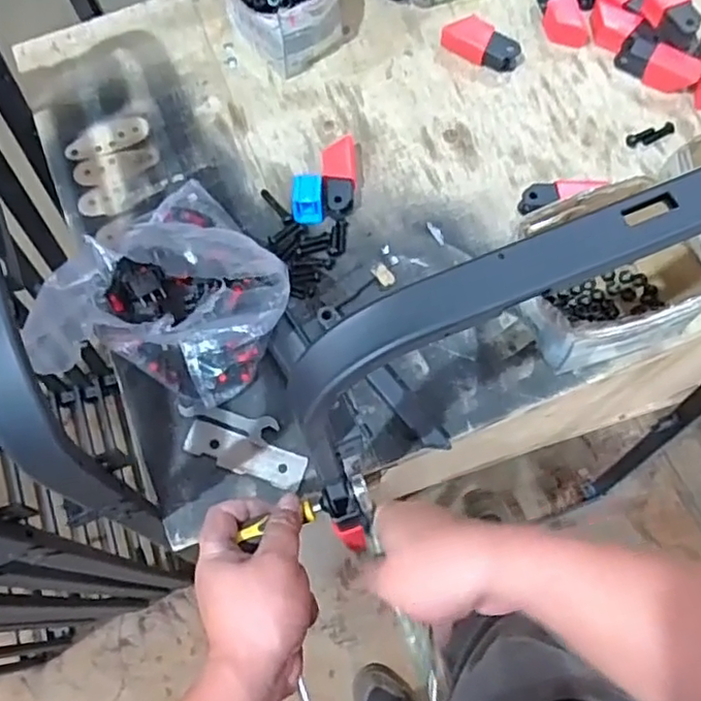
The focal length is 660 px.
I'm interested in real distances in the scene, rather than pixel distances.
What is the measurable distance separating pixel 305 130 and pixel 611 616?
0.59 meters

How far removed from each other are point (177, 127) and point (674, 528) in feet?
3.87

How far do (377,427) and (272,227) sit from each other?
240 mm

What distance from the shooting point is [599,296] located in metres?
0.67

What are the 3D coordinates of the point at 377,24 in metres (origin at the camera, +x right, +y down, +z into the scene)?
(0.031, -0.386, 0.812)

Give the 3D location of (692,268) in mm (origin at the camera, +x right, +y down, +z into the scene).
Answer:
(320, -75, 637)

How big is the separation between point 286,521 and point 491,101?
0.55 meters

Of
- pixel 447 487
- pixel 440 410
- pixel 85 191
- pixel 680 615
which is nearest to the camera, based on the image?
pixel 680 615

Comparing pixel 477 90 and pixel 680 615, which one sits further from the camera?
pixel 477 90

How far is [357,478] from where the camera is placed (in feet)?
1.56

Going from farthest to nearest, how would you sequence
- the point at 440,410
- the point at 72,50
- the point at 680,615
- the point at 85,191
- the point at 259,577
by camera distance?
the point at 72,50 → the point at 85,191 → the point at 440,410 → the point at 259,577 → the point at 680,615

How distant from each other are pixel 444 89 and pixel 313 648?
39.71 inches

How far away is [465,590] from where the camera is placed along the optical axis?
388 mm

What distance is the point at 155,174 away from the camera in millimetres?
738

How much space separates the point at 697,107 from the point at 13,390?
0.78 m

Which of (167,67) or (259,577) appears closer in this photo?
(259,577)

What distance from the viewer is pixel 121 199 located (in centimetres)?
72.4

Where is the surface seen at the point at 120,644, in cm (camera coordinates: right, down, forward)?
(-45.3, 57.9, 125.5)

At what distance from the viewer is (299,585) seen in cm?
42.1

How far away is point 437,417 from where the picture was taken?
634 millimetres

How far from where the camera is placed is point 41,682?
48.78 inches

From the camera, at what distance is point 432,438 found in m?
0.61

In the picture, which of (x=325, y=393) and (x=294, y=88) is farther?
(x=294, y=88)
